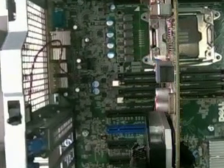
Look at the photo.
**How much distance separates the camera from the gpu @ (165, 76)?
A. 12.4 in B. 5.7 in**
B

**How far off is the spot at pixel (70, 14) from whoever took this picture?
A. 8.6 in B. 4.9 in C. 15.0 in D. 26.2 in**
C

**checking depth order, the spot at pixel (9, 46) or the spot at pixel (127, 148) nearer the camera?
A. the spot at pixel (127, 148) B. the spot at pixel (9, 46)**
B

**What distance separates the gpu @ (165, 76) from the spot at pixel (23, 62)?
A. 14.0 in B. 64.6 in C. 6.5 in D. 30.0 in**
C

**what is the distance from camera to the spot at pixel (120, 150) minus the distance to the spot at pixel (23, 62)
A. 2.5 in B. 8.3 in C. 4.6 in D. 1.4 in**
C

**Compute the depth of the spot at pixel (21, 22) in camera coordinates.
A. 1.0 in B. 2.2 in C. 4.6 in D. 9.8 in**
D

**How far is the spot at pixel (120, 150) away from the spot at pixel (127, 148)? I need it in inches.**
0.4 in.

